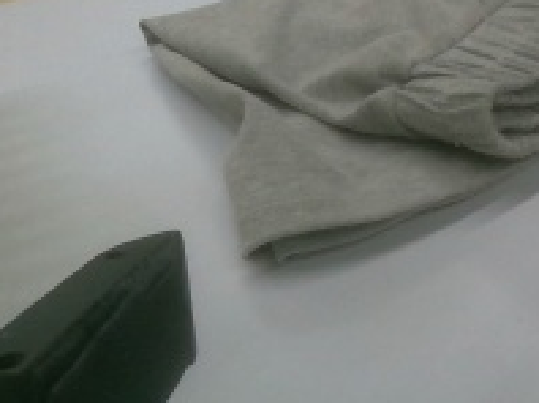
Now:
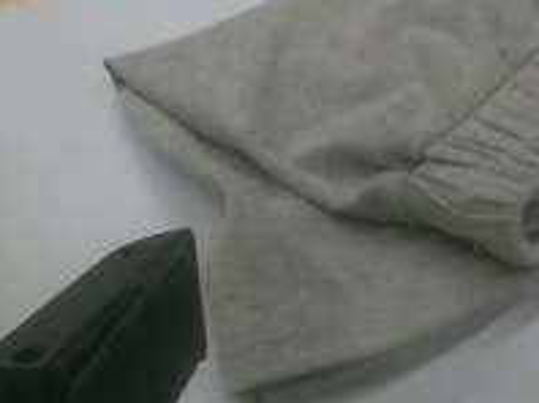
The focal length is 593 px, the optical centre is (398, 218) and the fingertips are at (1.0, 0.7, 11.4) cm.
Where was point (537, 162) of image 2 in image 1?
[506, 71]
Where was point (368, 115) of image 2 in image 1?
[366, 49]
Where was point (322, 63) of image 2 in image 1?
[327, 20]
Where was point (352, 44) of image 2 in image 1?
[353, 5]
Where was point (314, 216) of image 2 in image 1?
[320, 130]
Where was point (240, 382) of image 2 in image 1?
[256, 239]
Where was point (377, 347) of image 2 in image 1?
[371, 215]
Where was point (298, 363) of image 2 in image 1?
[305, 223]
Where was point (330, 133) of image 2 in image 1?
[333, 66]
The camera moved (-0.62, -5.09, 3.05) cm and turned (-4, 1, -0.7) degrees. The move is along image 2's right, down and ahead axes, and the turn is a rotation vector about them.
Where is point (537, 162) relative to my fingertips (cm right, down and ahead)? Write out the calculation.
Match in image 1: (506, 71)
Lens distortion: small
Corrected for the turn = (506, 71) rotated by (4, -1, 0.7) degrees = (499, 28)
Disparity in y = 28 - 162 = -134 px
Pixels from centre = 28 - 218 = -190 px
Depth = (focal length * move down - pixels from centre * move ahead) / disparity = (593 * (-5.09) - (-190) * 3.05) / (-134) = (-3018.37 - (-579.5)) / (-134) = -2438.87 / (-134) = 18.2 cm
Right of the camera = (x - centre x) * depth / focal length = (537 - 398) * 18.2 / 593 = 4.3 cm
Down from the camera = (y - centre y) * depth / focal length = (162 - 218) * 18.2 / 593 = -1.7 cm
From the fingertips = (right, down, depth) - fingertips = (4.3, -1.7, 18.2) - (1.0, 0.7, 11.4) = (3.3, -2.4, 6.8) cm
Between the fingers? no
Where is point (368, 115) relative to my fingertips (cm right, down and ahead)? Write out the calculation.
Match in image 1: (366, 49)
Lens distortion: small
Corrected for the turn = (366, 49) rotated by (4, -1, 0.7) degrees = (357, 3)
Disparity in y = 3 - 115 = -112 px
Pixels from centre = 3 - 218 = -215 px
Depth = (focal length * move down - pixels from centre * move ahead) / disparity = (593 * (-5.09) - (-215) * 3.05) / (-112) = (-3018.37 - (-655.75)) / (-112) = -2362.62 / (-112) = 21.1 cm
Right of the camera = (x - centre x) * depth / focal length = (368 - 398) * 21.1 / 593 = -1.1 cm
Down from the camera = (y - centre y) * depth / focal length = (115 - 218) * 21.1 / 593 = -3.7 cm
From the fingertips = (right, down, depth) - fingertips = (-1.1, -3.7, 21.1) - (1.0, 0.7, 11.4) = (-2.1, -4.4, 9.7) cm
Between the fingers? no
